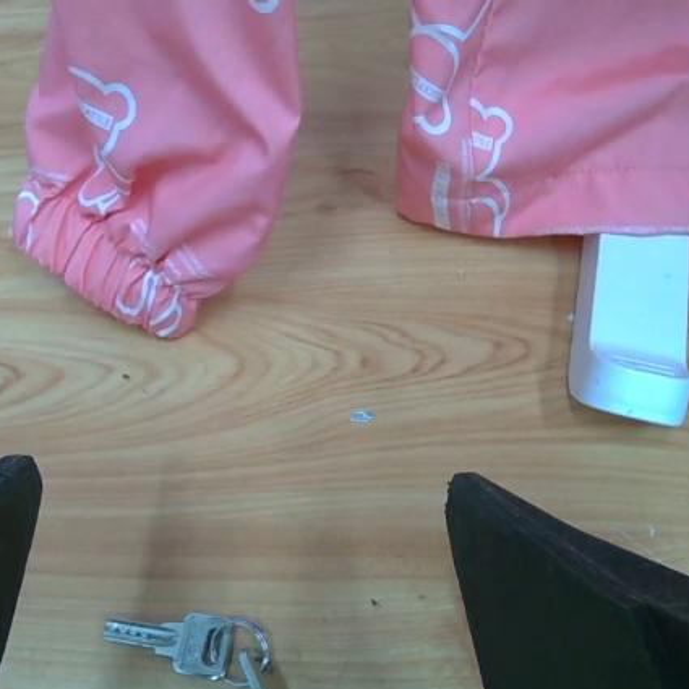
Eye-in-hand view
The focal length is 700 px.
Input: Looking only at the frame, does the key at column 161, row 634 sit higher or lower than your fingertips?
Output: Lower.
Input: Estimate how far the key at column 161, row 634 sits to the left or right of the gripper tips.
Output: Left by 2.5 centimetres.
